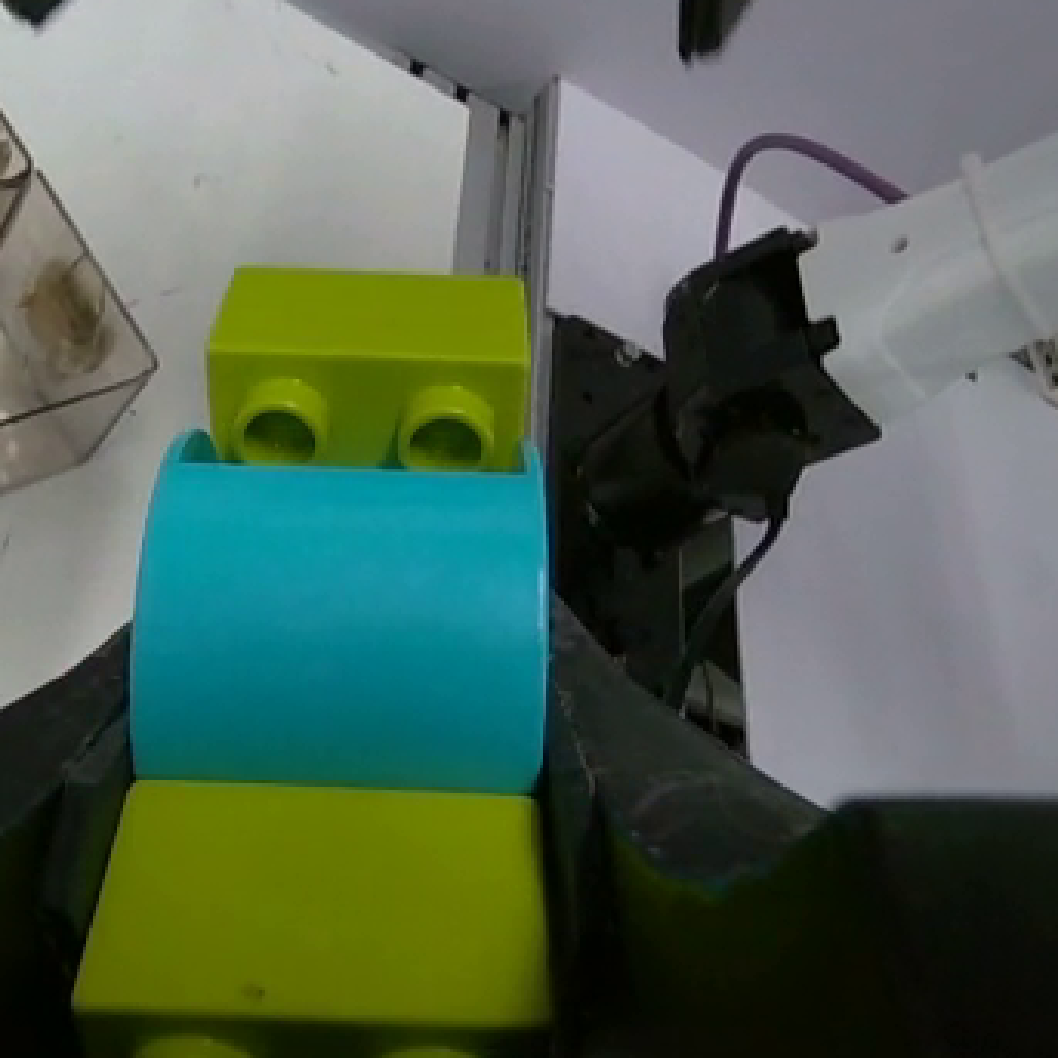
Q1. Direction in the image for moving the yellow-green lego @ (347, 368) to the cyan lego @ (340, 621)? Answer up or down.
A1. Down

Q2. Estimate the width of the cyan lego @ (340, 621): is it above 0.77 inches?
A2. Yes

